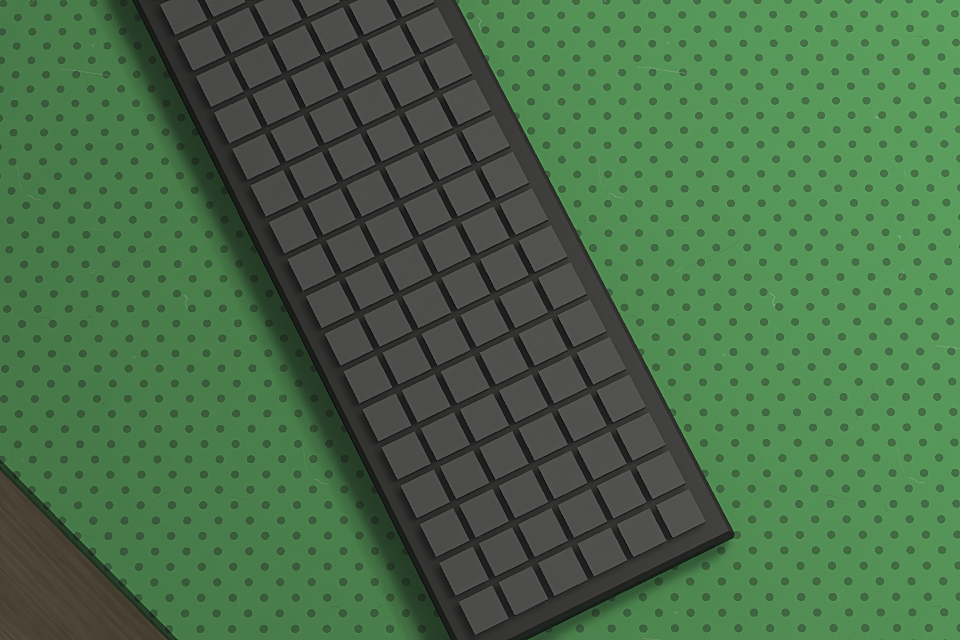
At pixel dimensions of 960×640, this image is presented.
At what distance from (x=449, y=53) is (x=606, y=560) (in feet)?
0.789

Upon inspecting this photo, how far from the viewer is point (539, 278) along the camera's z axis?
1571 mm

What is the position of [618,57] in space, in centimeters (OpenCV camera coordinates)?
(6.3, -11.9, 161.5)

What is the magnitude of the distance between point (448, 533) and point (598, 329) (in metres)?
0.112

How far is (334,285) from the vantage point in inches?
61.89

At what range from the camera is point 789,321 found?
62.30 inches

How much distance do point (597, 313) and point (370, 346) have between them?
101 millimetres

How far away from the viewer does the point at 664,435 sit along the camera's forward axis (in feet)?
5.104

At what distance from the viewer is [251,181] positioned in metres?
1.588

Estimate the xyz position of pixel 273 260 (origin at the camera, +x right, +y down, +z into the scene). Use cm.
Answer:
(-9.1, -2.6, 157.9)

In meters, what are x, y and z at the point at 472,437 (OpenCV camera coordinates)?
(-0.003, 0.051, 1.557)

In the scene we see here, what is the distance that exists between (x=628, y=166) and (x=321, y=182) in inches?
5.44

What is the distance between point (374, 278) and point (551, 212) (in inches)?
3.31

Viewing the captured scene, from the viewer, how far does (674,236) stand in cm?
159.3

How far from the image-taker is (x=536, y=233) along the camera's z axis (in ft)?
5.173

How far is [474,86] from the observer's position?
5.232 ft

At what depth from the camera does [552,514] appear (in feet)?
5.066

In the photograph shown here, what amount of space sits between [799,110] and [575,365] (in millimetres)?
160
